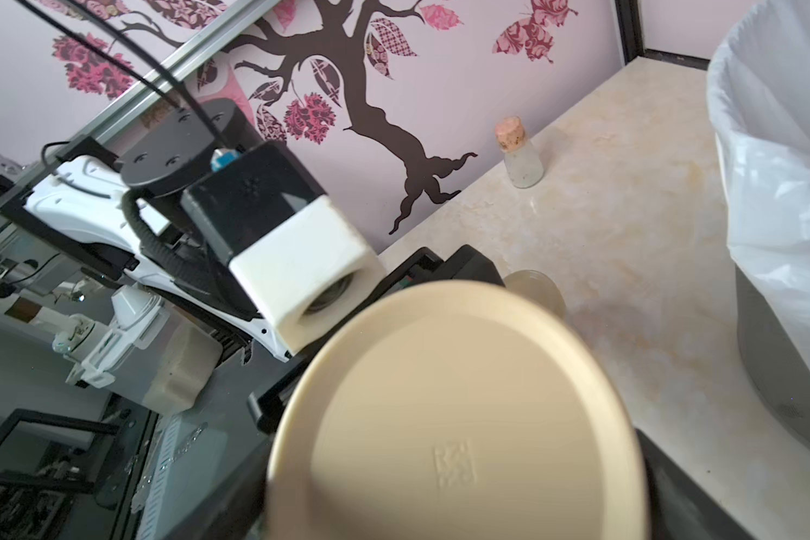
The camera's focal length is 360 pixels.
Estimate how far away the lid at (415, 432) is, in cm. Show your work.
Real span ≈ 7.1 cm
Edges: (278, 432), (633, 432)
Apparent span = 633 − 278 = 355 px
Distance from the camera = focal length × real span ÷ apparent span = 360 × 7.1 ÷ 355 = 7.2 cm
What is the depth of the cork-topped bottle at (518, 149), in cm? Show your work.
Real span ≈ 12.3 cm
Edges: (508, 117), (530, 186)
Apparent span = √((530 − 508)² + (186 − 117)²) = 72 px
Distance from the camera = focal length × real span ÷ apparent span = 360 × 12.3 ÷ 72 = 61.5 cm
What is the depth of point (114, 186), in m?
0.359
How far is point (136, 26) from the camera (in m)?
0.506
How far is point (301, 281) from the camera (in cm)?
9.5
